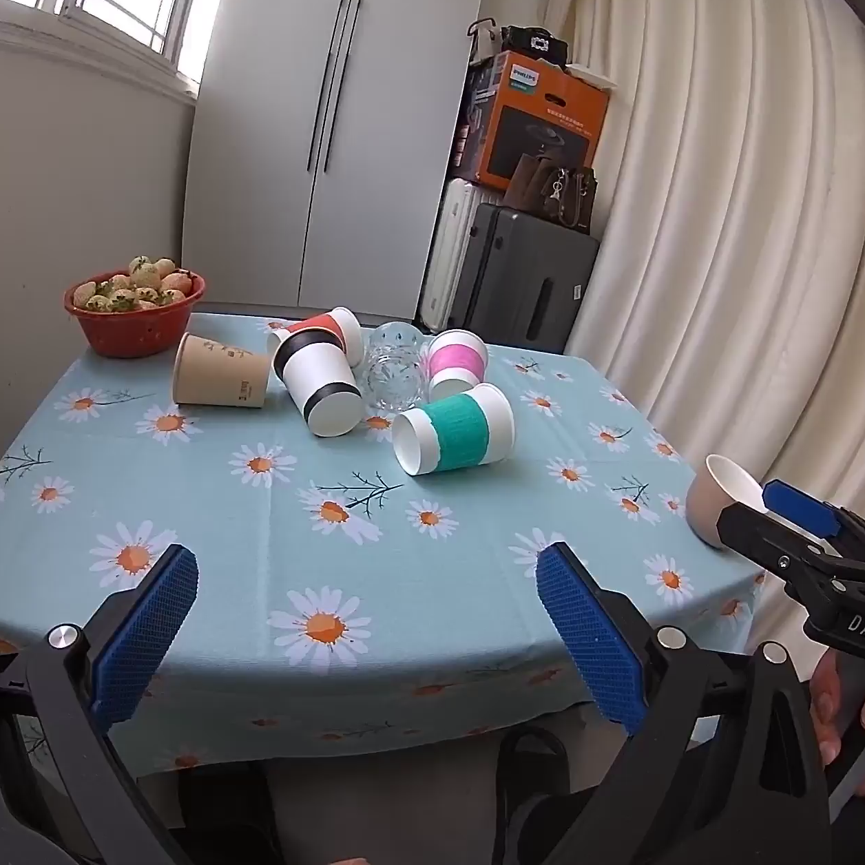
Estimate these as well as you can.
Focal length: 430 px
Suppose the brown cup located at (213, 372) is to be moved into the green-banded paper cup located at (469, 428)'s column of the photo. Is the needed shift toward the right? yes
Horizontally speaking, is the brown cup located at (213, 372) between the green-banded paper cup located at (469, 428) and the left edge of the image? yes
